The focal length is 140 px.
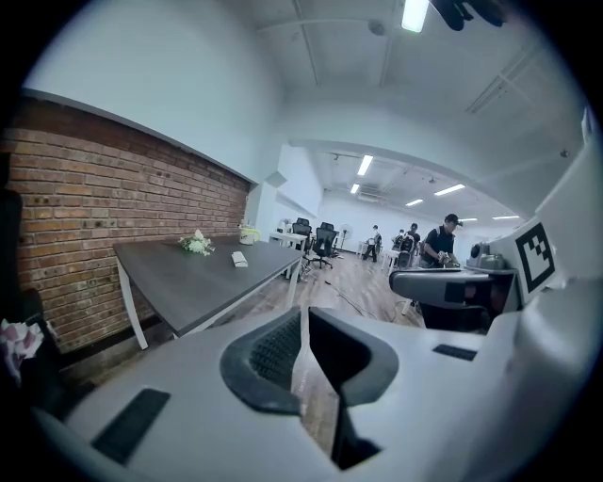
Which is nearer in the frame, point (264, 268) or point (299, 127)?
point (264, 268)

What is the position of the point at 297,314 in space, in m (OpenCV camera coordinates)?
(-0.003, 0.054, 0.095)

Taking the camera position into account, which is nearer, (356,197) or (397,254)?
(397,254)

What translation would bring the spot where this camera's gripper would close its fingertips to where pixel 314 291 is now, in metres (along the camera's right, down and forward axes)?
(0.188, 0.773, 2.078)

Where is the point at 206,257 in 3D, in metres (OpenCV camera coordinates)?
(-0.499, 0.094, 0.665)

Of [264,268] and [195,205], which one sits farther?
[195,205]

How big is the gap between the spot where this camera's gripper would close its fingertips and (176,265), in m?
0.66

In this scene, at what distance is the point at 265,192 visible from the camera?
5.893 ft

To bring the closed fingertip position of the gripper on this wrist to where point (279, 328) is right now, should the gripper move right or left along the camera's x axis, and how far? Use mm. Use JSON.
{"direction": "left", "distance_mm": 21}

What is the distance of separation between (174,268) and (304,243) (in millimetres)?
2714

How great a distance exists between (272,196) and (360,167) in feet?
9.56

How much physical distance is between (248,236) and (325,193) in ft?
16.15

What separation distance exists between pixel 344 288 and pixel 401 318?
1.08m

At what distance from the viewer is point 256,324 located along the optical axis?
7.5 centimetres

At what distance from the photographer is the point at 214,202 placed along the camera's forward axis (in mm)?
1264

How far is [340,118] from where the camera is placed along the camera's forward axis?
4.958 feet

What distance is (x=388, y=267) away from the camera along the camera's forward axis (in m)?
4.17

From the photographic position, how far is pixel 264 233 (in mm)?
2003

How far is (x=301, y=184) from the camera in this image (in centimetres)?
329.9

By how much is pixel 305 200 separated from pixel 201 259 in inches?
141.51

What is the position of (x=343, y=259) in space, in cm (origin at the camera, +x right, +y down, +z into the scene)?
(146.6, 69.7, 489.1)

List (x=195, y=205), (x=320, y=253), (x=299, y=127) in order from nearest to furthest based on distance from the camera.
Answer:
1. (x=195, y=205)
2. (x=299, y=127)
3. (x=320, y=253)

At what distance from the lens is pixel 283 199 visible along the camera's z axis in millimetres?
2816

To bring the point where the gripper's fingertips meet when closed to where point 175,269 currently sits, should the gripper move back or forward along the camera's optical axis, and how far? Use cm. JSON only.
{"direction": "forward", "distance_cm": 34.2}

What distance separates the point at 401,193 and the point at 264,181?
5.44 meters

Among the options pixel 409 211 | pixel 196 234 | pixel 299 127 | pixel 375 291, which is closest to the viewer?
pixel 196 234

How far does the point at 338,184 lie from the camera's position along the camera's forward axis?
5.31 meters
